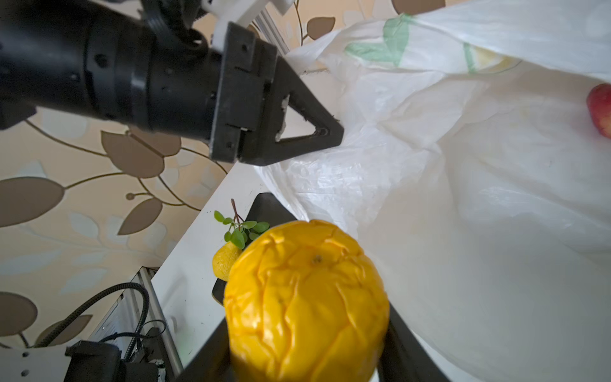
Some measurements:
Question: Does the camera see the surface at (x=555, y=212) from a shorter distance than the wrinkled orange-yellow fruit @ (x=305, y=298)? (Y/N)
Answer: N

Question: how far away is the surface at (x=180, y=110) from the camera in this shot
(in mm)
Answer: about 122 millimetres

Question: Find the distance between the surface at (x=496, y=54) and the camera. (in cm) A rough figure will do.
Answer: about 12 centimetres

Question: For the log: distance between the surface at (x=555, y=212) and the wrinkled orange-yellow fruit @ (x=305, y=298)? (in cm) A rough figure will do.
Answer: about 30 centimetres

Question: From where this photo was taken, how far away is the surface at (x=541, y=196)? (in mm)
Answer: about 234 millimetres

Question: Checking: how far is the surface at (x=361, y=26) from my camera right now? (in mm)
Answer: about 154 millimetres

